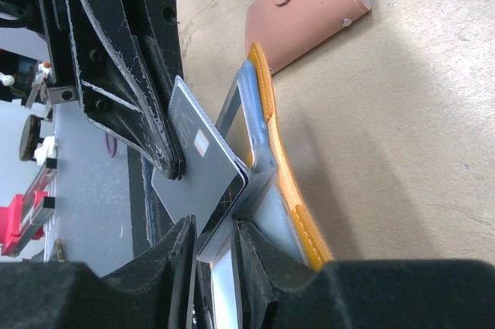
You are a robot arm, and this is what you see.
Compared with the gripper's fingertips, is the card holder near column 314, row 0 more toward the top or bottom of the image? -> top
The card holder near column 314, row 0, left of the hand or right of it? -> right
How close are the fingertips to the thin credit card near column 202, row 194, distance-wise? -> about 18 mm
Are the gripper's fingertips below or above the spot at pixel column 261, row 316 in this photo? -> above
